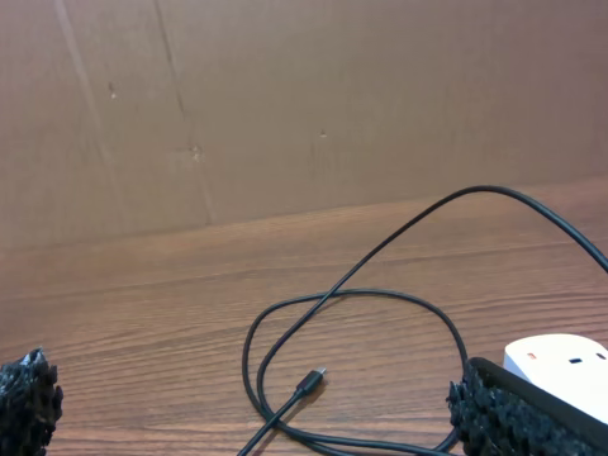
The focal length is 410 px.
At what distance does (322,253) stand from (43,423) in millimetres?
442

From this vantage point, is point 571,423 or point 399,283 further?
point 399,283

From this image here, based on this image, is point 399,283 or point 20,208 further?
point 20,208

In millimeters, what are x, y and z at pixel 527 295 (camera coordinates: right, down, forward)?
(205, 63, 400)

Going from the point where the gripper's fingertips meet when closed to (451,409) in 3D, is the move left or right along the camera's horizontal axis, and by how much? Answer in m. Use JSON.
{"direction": "right", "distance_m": 0.111}

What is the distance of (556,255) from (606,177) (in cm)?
22.8

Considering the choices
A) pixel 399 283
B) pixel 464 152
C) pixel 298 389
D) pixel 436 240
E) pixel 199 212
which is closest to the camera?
pixel 298 389

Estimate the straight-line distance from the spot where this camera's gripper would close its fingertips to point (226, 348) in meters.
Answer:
0.307

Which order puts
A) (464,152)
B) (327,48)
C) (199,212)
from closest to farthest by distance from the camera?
(327,48)
(464,152)
(199,212)

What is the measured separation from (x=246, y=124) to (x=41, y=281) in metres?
0.374

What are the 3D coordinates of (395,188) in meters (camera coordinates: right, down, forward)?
(0.134, -0.059, 0.625)

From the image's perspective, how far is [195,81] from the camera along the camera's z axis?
56.4cm

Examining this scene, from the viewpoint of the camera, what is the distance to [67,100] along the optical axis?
574 mm

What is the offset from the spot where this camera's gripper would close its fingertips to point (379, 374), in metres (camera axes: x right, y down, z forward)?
(0.069, 0.082, 0.241)

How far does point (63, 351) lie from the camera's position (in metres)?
0.409

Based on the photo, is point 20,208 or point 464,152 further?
point 20,208

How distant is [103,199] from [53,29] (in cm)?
25.4

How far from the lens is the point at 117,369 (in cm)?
37.6

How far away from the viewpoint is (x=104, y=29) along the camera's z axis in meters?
0.535

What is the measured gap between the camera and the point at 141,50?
1.792 feet

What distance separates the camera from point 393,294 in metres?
0.425

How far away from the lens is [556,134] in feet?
1.940

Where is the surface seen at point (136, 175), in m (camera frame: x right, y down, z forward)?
(-0.263, -0.082, 0.621)

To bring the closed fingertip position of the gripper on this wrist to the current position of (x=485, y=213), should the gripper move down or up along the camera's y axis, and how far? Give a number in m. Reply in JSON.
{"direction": "up", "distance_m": 0.053}

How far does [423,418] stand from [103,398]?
0.868 feet

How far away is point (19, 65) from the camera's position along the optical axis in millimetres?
553

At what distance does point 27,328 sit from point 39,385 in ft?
1.543
